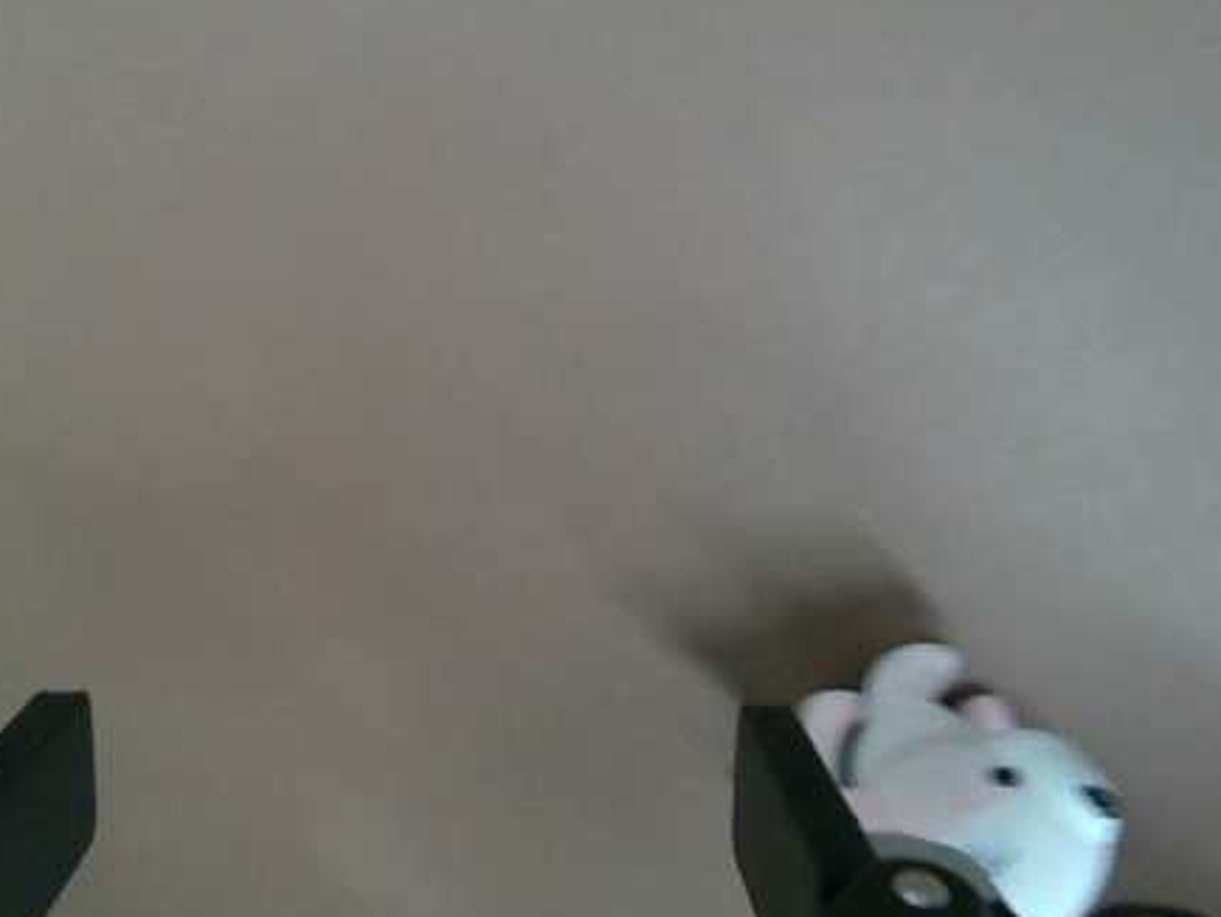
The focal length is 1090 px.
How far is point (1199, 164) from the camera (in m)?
0.506
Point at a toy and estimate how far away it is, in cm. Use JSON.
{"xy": [935, 774], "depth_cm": 52.1}
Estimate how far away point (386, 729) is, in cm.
64.7
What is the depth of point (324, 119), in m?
0.536
